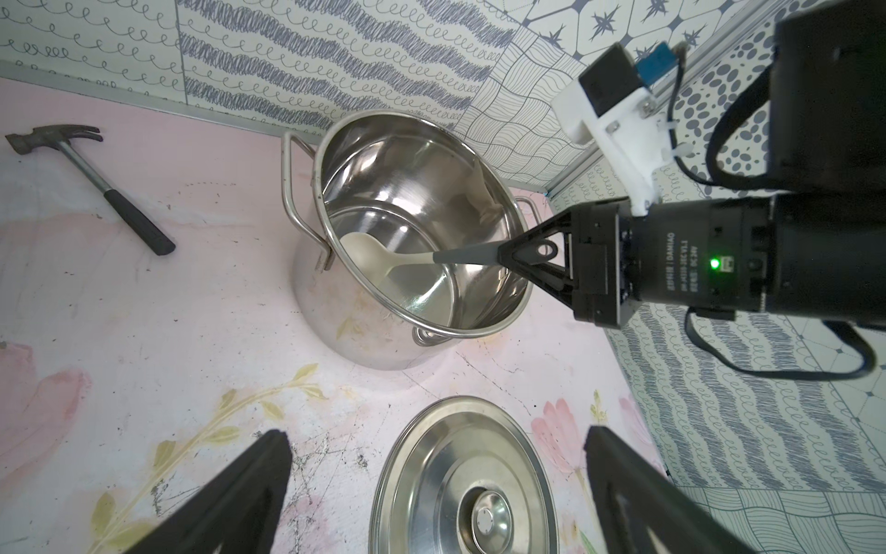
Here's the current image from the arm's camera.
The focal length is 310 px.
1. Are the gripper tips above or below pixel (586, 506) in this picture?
above
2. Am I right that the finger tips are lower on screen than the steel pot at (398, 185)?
yes
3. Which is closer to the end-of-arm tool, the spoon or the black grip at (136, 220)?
spoon
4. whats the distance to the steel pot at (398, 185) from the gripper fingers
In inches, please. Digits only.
16.4
